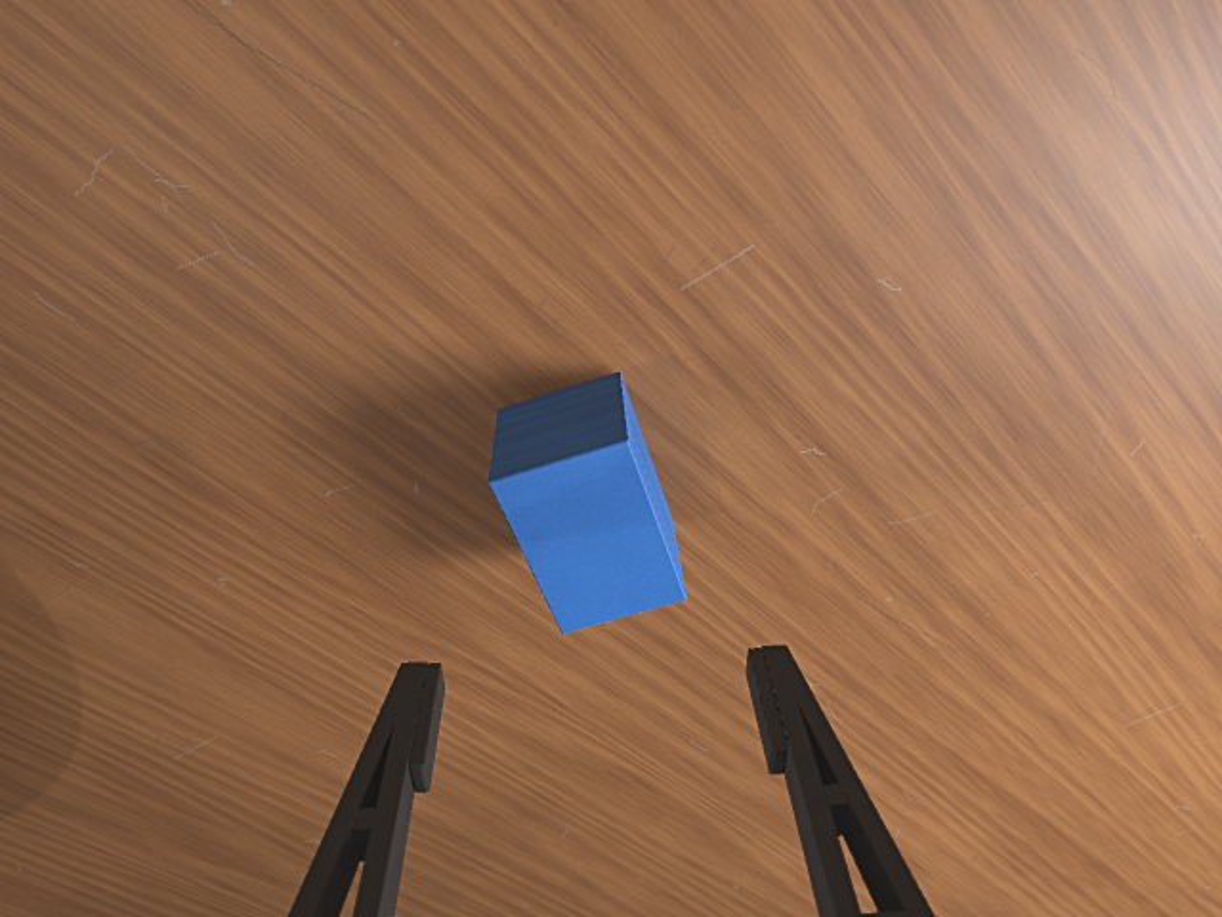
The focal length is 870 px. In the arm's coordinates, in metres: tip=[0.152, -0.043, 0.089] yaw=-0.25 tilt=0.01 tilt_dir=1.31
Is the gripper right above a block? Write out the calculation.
Block: pixel (587, 503)
Spot straight below the gripper: (590, 539)
Offset right in the picture: about 0.000 m
Offset up in the picture: about 0.009 m
Picture right, in the arm's axes = (cos(yaw), sin(yaw)) = (cos(-0.25), sin(-0.25)) = (0.969, -0.247)
Picture up, in the arm's axes = (-sin(yaw), cos(yaw)) = (0.247, 0.969)
Move = offset right * picture right + offset up * picture up = 0.000 * (0.969, -0.247) + 0.009 * (0.247, 0.969) = (0.002, 0.009) m
New position = tip + move = (0.152, -0.043) + (0.002, 0.009) = (0.154, -0.034) m
Length of the move = sqrt(0.002^2 + 0.009^2) = 0.009 m
Lined up (within 0.02 m)? 0.009 < 0.02, so yes
